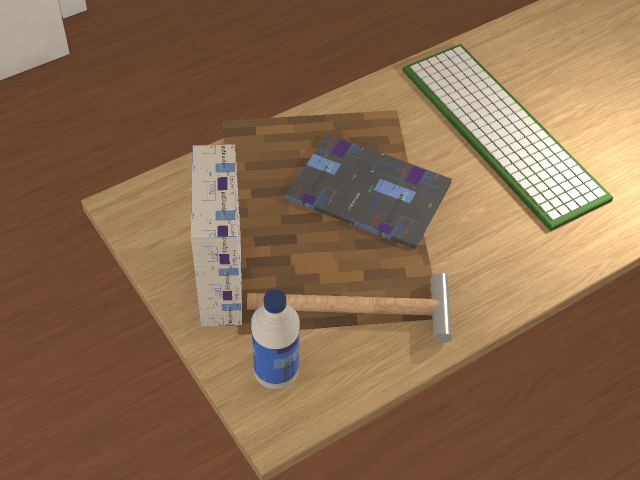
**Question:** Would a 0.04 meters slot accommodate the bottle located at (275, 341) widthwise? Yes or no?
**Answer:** No.

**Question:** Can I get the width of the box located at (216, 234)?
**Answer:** Approximately 0.06 meters.

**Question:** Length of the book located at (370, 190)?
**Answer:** Approximately 0.23 meters.

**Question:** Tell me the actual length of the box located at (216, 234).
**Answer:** Approximately 0.27 meters.

